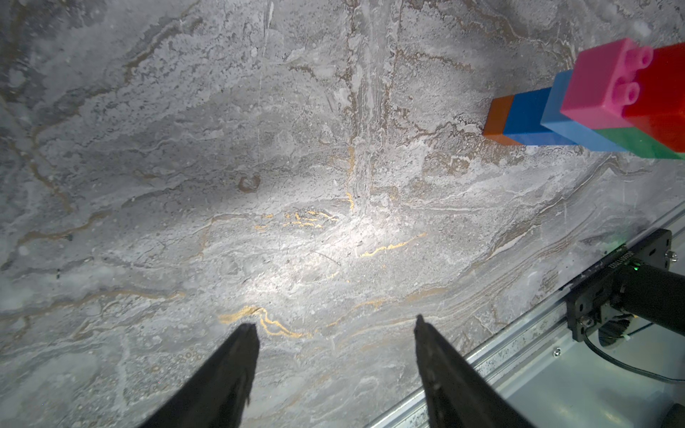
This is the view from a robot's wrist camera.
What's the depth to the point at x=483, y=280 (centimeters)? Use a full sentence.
The camera sees the point at x=483, y=280 at a depth of 25.0 cm.
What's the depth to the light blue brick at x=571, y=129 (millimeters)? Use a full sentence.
Along the camera's viewing axis, the light blue brick at x=571, y=129 is 150 mm out.
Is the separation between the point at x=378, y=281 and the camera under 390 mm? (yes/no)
Yes
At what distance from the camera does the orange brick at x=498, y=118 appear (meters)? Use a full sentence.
The camera is separated from the orange brick at x=498, y=118 by 0.202 m.
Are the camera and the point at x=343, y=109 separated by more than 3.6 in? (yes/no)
Yes
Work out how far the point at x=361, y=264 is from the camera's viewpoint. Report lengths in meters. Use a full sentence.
Along the camera's viewing axis, the point at x=361, y=264 is 0.201 m out.
